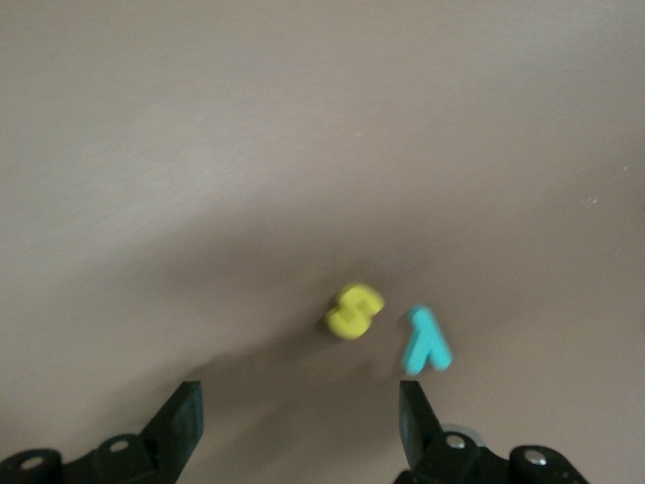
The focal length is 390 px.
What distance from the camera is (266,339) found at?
187 millimetres

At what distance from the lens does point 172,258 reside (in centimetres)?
17.5

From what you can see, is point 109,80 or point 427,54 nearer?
point 109,80

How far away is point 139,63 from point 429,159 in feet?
0.460

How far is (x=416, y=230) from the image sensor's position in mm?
199

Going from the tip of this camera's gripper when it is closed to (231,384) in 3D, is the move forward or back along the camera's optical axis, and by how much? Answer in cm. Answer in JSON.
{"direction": "forward", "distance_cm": 2.0}

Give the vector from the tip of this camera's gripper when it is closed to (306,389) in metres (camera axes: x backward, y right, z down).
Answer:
(-0.028, 0.001, 0.009)

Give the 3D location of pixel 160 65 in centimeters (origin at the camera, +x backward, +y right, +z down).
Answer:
(-16.7, -7.1, -7.8)

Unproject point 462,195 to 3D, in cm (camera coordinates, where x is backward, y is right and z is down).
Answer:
(-20.2, 7.1, -2.7)

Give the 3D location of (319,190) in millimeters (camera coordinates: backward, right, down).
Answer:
(-187, -3, -27)

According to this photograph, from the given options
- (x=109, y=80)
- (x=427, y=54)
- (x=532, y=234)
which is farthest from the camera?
(x=532, y=234)

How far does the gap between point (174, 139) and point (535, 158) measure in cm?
18.4

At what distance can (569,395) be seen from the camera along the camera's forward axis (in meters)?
0.226

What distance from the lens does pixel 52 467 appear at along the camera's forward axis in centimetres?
9.9

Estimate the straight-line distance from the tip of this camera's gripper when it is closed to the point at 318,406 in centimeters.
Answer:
3.6

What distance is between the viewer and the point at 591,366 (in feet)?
0.747

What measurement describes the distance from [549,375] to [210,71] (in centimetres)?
24.0

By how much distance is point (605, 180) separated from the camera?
0.722 ft

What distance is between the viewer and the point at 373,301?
19.1cm

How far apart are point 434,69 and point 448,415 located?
0.181 m

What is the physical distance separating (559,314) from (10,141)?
281mm

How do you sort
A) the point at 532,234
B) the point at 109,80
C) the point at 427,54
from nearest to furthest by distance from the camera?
the point at 109,80 → the point at 427,54 → the point at 532,234

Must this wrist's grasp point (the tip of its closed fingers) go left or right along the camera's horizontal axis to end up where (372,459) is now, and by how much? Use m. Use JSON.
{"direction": "right", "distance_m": 0.035}

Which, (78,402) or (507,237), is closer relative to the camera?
(78,402)

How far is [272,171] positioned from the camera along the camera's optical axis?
7.13 inches

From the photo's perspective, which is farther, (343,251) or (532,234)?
(532,234)

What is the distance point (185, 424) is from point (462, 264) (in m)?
0.149
